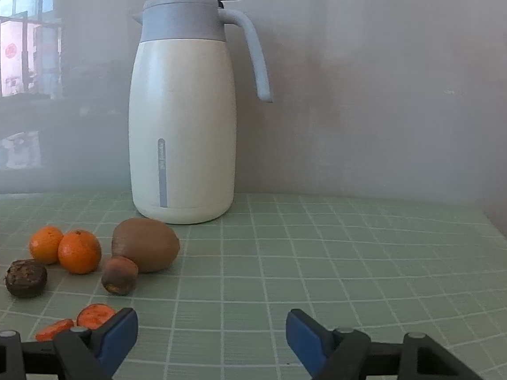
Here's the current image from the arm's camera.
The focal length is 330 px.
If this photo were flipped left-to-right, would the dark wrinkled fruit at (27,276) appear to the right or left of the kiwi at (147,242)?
right

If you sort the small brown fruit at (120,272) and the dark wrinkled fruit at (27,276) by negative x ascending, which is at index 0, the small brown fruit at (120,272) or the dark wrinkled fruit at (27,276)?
the small brown fruit

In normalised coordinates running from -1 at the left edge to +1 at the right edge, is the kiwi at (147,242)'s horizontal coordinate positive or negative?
negative

